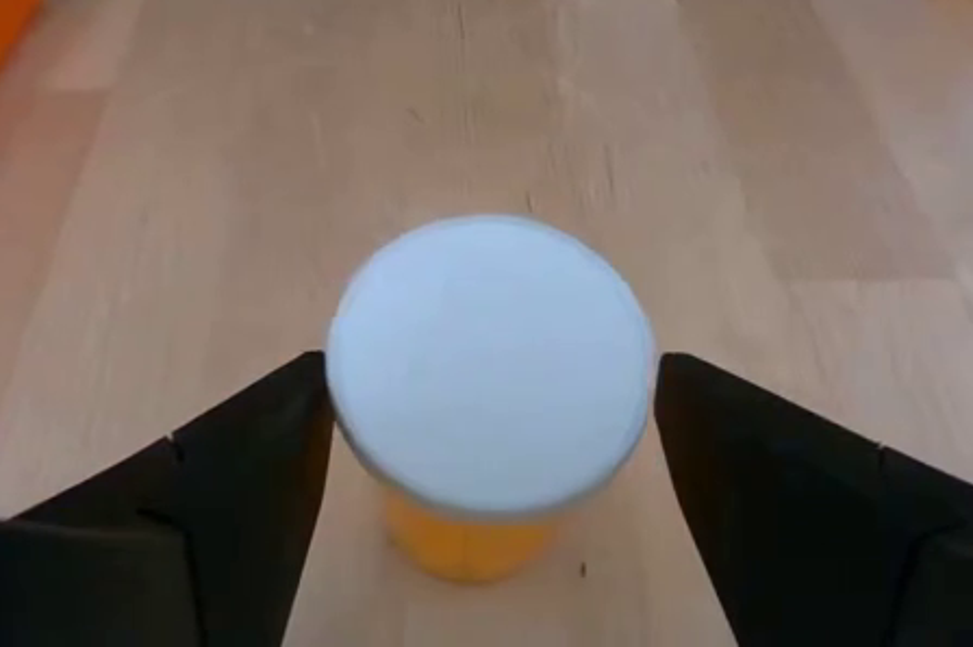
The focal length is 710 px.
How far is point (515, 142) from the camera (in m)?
0.21
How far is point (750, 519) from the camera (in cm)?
7.9
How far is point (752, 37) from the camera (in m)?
0.23
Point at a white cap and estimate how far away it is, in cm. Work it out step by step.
Position in the image: (487, 341)
Opposite edges: (329, 348), (648, 384)
Size in the image = sqrt((648 - 329)^2 + (384 - 348)^2) = 321 px
Actual size ≈ 4.5 cm
Distance from the camera = focal length * actual size / size in the image = 710 * 4.5 / 321 = 10.0 cm
